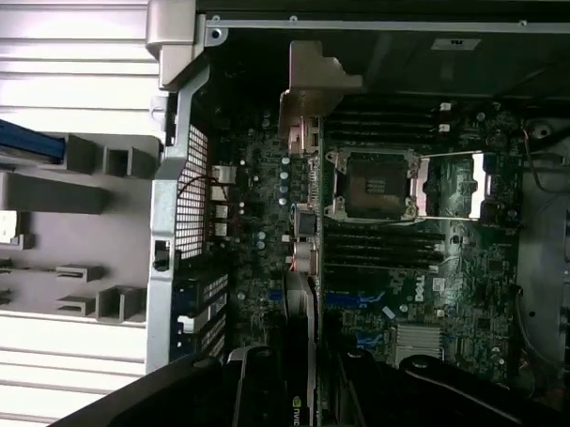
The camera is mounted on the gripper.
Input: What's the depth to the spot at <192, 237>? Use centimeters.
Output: 32.2
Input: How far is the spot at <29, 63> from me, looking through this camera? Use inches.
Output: 16.9
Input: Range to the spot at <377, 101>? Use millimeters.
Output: 373
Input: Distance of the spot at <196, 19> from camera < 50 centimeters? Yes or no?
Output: Yes.
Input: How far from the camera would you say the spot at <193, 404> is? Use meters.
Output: 0.094
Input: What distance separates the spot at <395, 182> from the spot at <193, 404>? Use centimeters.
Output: 31.8
